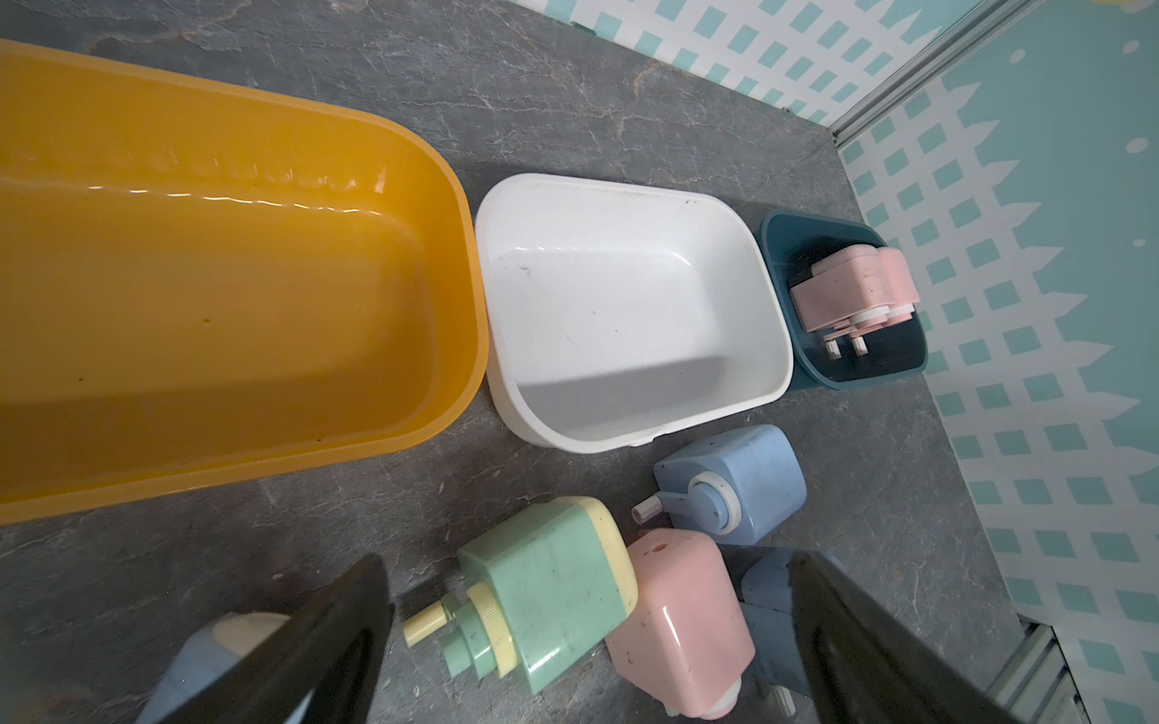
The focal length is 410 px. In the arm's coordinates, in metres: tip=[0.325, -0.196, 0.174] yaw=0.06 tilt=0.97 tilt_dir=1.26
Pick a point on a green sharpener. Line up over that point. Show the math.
Green sharpener: pixel (550, 577)
Going straight down, the gripper lands at: (480, 560)
Offset right in the image ~ 0.029 m
Offset up in the image ~ -0.007 m
Image right, in the arm's axes = (cos(yaw), sin(yaw)) = (cos(0.06), sin(0.06)) = (0.998, 0.060)
Image up, in the arm's axes = (-sin(yaw), cos(yaw)) = (-0.060, 0.998)
Move = offset right * image right + offset up * image up = 0.029 * (0.998, 0.060) + (-0.007) * (-0.060, 0.998) = (0.029, -0.005) m
New position = tip + move = (0.325, -0.196) + (0.029, -0.005) = (0.354, -0.201) m
Length of the move = sqrt(0.029**2 + (-0.005)**2) = 0.029 m
Lined up before moving (within 0.02 m)? 0.029 >= 0.02, so no
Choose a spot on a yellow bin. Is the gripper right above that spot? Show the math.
Yellow bin: pixel (463, 239)
Going straight down, the gripper lands at: (480, 560)
Offset right in the image ~ -0.024 m
Offset up in the image ~ 0.144 m
Image right, in the arm's axes = (cos(yaw), sin(yaw)) = (cos(0.06), sin(0.06)) = (0.998, 0.060)
Image up, in the arm's axes = (-sin(yaw), cos(yaw)) = (-0.060, 0.998)
Move = offset right * image right + offset up * image up = -0.024 * (0.998, 0.060) + 0.144 * (-0.060, 0.998) = (-0.033, 0.142) m
New position = tip + move = (0.325, -0.196) + (-0.033, 0.142) = (0.292, -0.054) m
Length of the move = sqrt((-0.033)**2 + 0.142**2) = 0.146 m
Lined up (within 0.02 m)? 0.146 >= 0.02, so no
